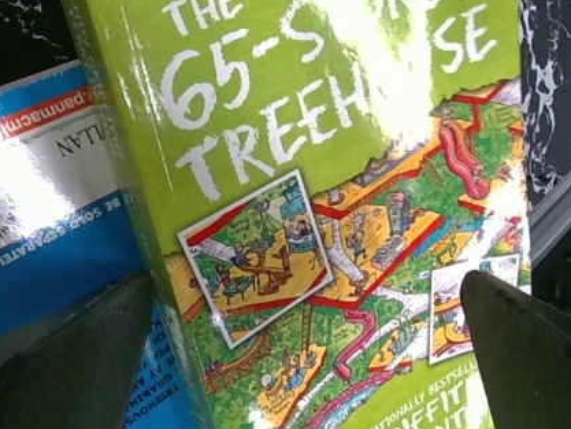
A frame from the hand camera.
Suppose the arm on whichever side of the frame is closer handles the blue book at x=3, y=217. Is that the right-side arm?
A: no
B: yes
A
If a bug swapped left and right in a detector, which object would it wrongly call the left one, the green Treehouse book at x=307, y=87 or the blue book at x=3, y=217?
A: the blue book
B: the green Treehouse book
B
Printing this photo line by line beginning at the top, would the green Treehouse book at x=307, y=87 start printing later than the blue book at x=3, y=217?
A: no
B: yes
A
